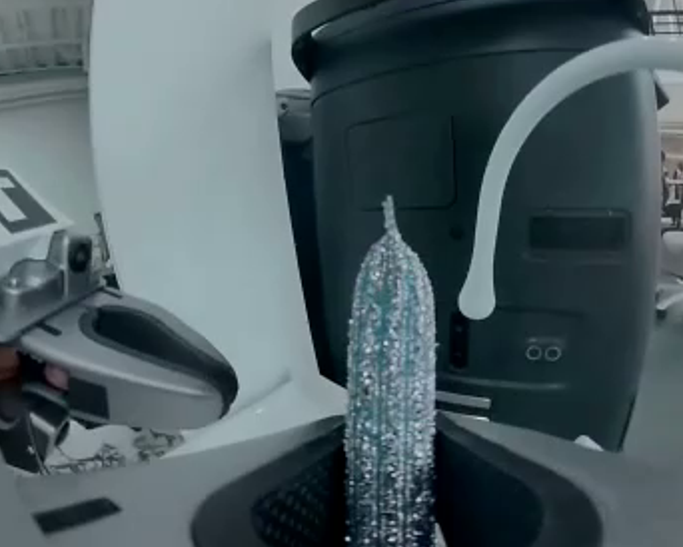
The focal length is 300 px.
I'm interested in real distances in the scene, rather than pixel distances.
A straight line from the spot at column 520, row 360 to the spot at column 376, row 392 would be 385mm long.
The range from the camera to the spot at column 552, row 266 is 306mm.
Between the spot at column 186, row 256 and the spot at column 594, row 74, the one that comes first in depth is the spot at column 594, row 74.
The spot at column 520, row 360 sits 359mm from the camera.
